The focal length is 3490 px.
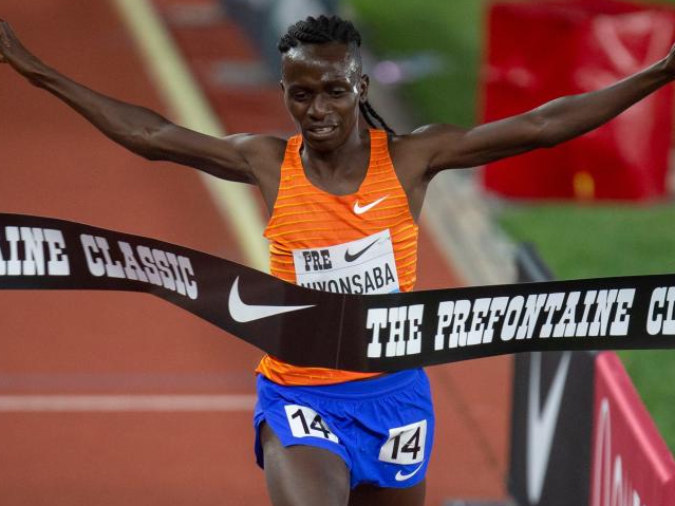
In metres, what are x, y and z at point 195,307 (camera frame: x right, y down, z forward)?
(-0.50, 0.19, 12.35)

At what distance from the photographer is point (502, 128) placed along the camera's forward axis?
11.9m

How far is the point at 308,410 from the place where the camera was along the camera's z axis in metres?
11.5

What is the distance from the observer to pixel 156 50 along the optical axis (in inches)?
1336

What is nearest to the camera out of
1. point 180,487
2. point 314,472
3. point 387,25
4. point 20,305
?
point 314,472

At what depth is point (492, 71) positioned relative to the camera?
2741 cm

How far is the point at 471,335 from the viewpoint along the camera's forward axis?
478 inches

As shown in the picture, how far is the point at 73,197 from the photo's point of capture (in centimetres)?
2638

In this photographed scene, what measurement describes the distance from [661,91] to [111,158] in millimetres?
4808

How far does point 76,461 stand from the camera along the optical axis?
18.4m

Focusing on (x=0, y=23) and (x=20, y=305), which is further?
(x=20, y=305)

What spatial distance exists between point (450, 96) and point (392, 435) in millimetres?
21917

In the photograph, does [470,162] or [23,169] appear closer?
[470,162]

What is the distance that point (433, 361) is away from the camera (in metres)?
11.9

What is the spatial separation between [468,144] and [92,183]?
1539 cm

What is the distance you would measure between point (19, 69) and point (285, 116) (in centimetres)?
1890

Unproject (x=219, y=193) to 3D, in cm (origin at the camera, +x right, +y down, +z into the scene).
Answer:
(-92, -46, 2708)

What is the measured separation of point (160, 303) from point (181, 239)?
1869 millimetres

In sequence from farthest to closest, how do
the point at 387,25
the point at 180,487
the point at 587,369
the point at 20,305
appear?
the point at 387,25
the point at 20,305
the point at 180,487
the point at 587,369

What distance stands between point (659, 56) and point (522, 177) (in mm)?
1471

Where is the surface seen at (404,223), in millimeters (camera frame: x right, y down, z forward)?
(224, -99, 11714)

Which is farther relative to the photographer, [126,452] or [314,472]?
[126,452]

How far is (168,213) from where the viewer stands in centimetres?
2604
